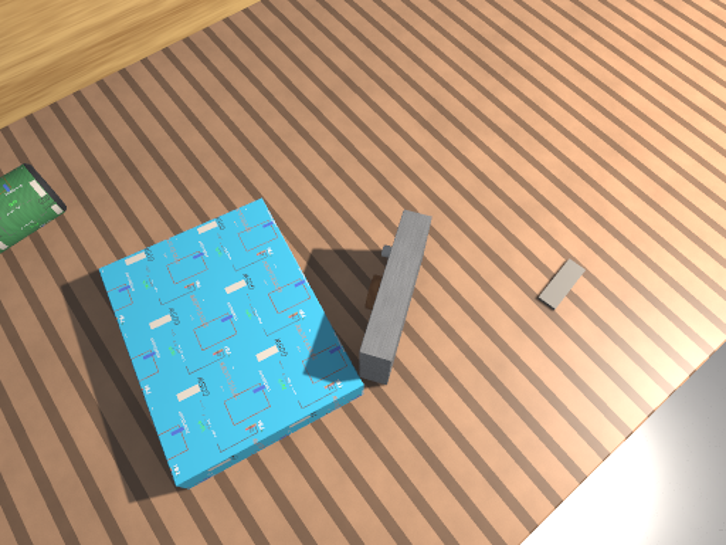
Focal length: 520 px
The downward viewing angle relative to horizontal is 64 deg.
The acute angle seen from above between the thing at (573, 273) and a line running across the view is 49 deg.
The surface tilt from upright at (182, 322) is 90 deg.
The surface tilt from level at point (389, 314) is 0 deg.
